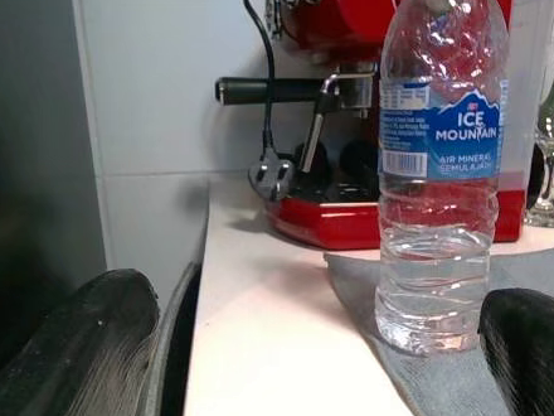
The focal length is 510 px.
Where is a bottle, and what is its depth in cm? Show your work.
Position in the image: (443, 83)
Edge pixels: (380, 148), (499, 151)
Size in the image = √((499 - 380)² + (151 - 148)²) = 119 px
Real size ≈ 5.7 cm
Distance = focal length × real size / size in the image = 510 × 5.7 / 119 = 24.4 cm
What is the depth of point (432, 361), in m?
0.268
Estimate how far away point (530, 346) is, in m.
0.081
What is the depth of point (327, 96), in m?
0.453
